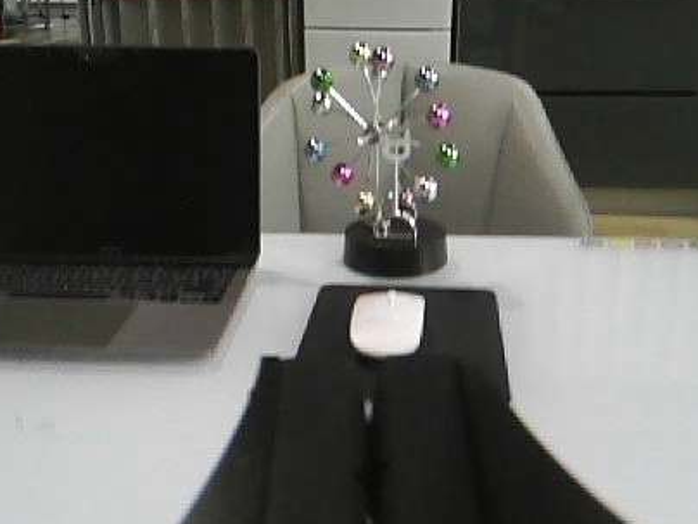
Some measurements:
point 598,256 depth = 34.0 inches.
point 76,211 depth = 33.6 inches.
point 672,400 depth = 23.8 inches.
